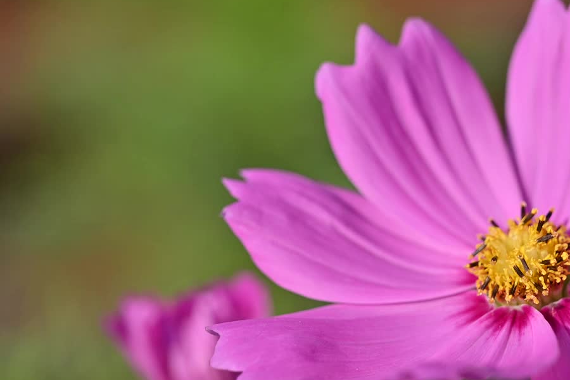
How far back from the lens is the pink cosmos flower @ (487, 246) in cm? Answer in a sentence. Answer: The pink cosmos flower @ (487, 246) appears at a camera distance of 16.0 cm.
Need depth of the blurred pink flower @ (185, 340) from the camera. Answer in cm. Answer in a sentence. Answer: The distance from the camera to the blurred pink flower @ (185, 340) is 17.3 cm.
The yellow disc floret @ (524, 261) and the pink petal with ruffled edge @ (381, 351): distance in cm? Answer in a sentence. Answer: The pink petal with ruffled edge @ (381, 351) lies at a distance from the yellow disc floret @ (524, 261) of about 2.5 cm.
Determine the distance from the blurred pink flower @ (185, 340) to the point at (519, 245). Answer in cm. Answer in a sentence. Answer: Measured point to point, the blurred pink flower @ (185, 340) and the point at (519, 245) are 4.8 cm apart.
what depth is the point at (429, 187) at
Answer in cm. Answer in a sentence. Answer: The depth of the point at (429, 187) is 16.5 cm.
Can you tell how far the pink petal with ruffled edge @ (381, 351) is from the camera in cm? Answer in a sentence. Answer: From the lens, the pink petal with ruffled edge @ (381, 351) is about 13.9 cm away.
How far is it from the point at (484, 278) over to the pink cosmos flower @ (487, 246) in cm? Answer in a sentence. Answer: From the point at (484, 278) to the pink cosmos flower @ (487, 246) it is 0.5 cm.
